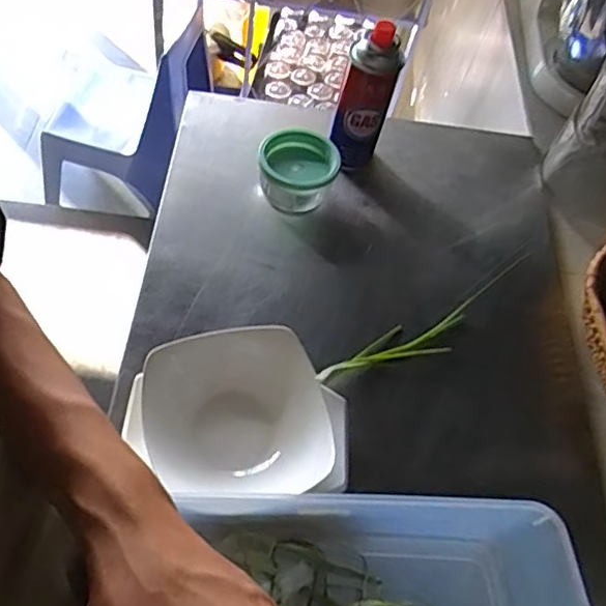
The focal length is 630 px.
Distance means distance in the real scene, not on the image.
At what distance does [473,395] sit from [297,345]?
0.235m

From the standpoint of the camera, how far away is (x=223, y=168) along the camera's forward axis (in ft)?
2.763

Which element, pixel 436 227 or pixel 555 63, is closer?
pixel 436 227

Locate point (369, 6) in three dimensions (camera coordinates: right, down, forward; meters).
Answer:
(0.121, -0.561, 1.182)

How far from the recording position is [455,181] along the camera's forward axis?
0.907 meters

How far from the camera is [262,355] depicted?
0.622 meters

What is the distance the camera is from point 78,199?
6.480 ft

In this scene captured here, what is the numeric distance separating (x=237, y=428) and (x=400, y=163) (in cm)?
47.5

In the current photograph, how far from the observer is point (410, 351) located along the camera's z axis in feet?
2.357

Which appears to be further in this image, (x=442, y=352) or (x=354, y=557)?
(x=442, y=352)

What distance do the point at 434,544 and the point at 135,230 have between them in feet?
4.718

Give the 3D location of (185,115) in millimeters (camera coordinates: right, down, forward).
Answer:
(-168, -268, 866)

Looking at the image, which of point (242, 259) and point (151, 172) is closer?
point (242, 259)

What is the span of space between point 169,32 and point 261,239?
2.108 metres

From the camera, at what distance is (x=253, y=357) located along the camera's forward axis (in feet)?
2.044

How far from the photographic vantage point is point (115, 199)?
1.976 m

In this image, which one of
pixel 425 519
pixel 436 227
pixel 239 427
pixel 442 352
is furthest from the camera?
pixel 436 227

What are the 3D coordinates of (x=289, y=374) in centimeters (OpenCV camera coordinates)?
(-1.6, 6.9, 62.1)

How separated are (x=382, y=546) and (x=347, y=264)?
360 millimetres

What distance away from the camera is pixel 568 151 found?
3.042 feet

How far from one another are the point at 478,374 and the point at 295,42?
3.918 feet

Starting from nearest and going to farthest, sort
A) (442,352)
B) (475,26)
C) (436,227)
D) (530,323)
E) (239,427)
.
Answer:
1. (239,427)
2. (442,352)
3. (530,323)
4. (436,227)
5. (475,26)

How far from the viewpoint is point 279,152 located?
795 millimetres
